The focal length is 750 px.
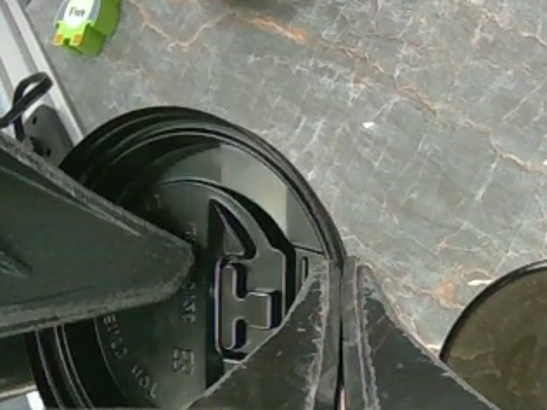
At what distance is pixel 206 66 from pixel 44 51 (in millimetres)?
200

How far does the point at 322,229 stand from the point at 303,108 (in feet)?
0.927

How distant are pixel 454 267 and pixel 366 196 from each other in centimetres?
6.6

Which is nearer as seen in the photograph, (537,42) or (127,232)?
(127,232)

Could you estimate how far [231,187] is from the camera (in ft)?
0.595

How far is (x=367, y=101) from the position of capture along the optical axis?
0.409m

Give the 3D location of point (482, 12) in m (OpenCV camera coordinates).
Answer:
(0.109, -0.100, 0.378)

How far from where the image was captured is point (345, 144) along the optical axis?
41.2cm

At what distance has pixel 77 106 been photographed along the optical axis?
0.584 metres

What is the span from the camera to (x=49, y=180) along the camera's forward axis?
0.179 m

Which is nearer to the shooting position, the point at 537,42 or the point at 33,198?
the point at 33,198

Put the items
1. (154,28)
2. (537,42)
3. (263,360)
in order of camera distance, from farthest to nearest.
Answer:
(154,28) > (537,42) > (263,360)

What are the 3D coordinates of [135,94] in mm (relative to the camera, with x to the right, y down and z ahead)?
(-96, -79, 543)

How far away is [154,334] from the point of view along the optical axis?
0.645ft

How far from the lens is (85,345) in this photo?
204 millimetres

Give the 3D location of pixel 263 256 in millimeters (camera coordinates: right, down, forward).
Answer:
(-2, 12, 179)

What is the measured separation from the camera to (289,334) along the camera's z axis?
10.4 centimetres

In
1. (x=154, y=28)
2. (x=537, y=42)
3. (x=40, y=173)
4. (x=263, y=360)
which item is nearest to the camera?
(x=263, y=360)

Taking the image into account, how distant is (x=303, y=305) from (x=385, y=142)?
0.942 feet

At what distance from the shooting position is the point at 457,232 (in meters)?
0.354

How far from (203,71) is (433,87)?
177 millimetres

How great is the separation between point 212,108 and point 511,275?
294 mm
